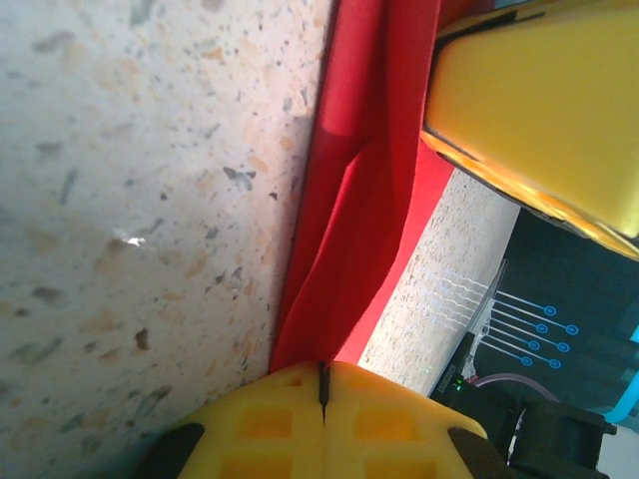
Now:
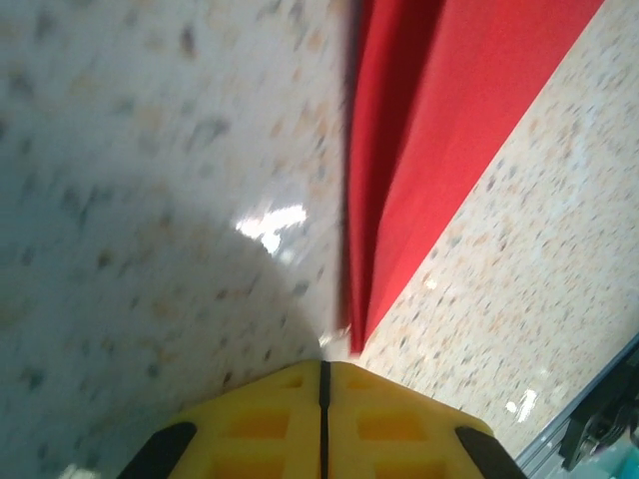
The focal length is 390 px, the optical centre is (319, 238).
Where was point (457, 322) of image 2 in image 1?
hidden
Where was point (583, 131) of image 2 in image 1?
[421, 258]
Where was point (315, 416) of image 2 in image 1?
on the gripper
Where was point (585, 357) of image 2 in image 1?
hidden
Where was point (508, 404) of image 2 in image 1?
hidden
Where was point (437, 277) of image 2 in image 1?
hidden
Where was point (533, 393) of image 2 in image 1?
hidden
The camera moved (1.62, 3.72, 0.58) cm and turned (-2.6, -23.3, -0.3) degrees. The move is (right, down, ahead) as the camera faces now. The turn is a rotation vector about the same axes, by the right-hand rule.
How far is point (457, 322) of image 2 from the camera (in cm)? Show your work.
Match in image 1: hidden, so can't triangulate
Depth by eye: about 12.5 cm
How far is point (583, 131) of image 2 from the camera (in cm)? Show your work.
Match in image 1: (421, 258)
Lens distortion: small
With the camera's turn undone = (421, 258) rotated by (2.6, 23.3, 0.3) degrees = (623, 244)
Disparity in y = 244 - 131 = 113 px
Pixels from centre = 244 - 238 = 6 px
Depth = (focal length * move down - pixels from centre * move ahead) / disparity = (390 * 3.72 - 6 * 0.58) / 113 = (1450.8 - 3.48) / 113 = 1447.32 / 113 = 12.8 cm
